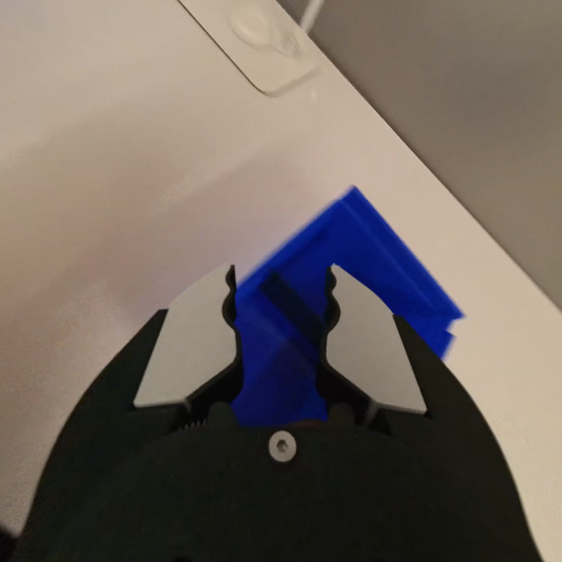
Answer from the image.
[request] What distance is there between the white rounded-corner plate @ <264, 39> and the grey wall @ <471, 76>?
Options: 34 cm | 70 cm | 49 cm
[reply] 34 cm
[request] Who's farther from the camera here, the grey wall @ <471, 76> or the surface at <55, 189>?
Options: the surface at <55, 189> | the grey wall @ <471, 76>
[reply] the grey wall @ <471, 76>
[request] Depth to the white rounded-corner plate @ <264, 39>, please.
Options: 58 cm | 40 cm | 28 cm
[reply] 40 cm
[request] From the camera, how far is the surface at <491, 65>?
Options: 35 cm | 70 cm | 18 cm
[reply] 35 cm
[request] quick q: the surface at <510, 105> under 20 cm from the cam?
Options: No | Yes
[reply] No
